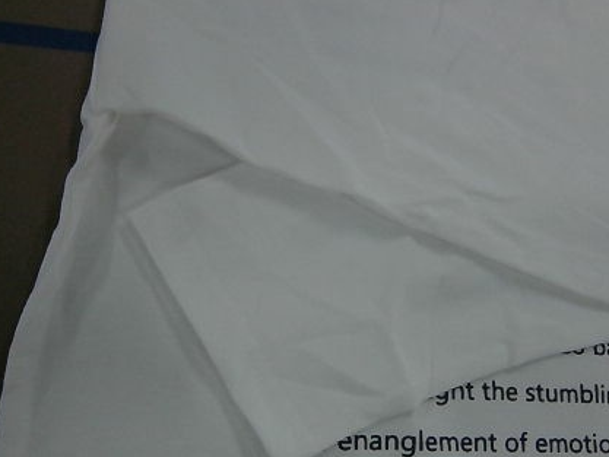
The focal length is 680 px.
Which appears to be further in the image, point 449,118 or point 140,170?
point 449,118

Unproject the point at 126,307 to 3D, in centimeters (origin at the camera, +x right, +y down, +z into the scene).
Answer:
(-7.3, 3.2, 28.0)

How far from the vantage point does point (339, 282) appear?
300 mm

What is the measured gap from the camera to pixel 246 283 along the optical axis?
0.957 feet

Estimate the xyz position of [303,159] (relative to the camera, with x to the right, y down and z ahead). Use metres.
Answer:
(-0.001, -0.031, 0.313)

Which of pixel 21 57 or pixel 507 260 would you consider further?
pixel 507 260

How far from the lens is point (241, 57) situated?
1.052ft

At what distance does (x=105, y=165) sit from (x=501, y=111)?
7.58 inches

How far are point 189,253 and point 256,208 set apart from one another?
0.036 meters

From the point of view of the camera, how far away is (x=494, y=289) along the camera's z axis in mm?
314

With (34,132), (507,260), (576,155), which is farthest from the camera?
(576,155)

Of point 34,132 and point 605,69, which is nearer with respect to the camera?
point 34,132

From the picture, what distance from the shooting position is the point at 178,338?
0.920 feet

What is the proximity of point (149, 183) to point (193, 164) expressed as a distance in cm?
2.1

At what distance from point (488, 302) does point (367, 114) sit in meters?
0.106

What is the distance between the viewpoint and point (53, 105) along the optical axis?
29.6 cm

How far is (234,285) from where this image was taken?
0.290 m

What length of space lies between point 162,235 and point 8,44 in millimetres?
105

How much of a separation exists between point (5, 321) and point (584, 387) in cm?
25.6

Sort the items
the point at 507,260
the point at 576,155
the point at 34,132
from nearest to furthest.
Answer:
the point at 34,132 < the point at 507,260 < the point at 576,155

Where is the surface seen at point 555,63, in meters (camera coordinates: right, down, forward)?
(0.132, -0.087, 0.358)

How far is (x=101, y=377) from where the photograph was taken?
271 millimetres

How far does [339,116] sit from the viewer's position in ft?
1.059
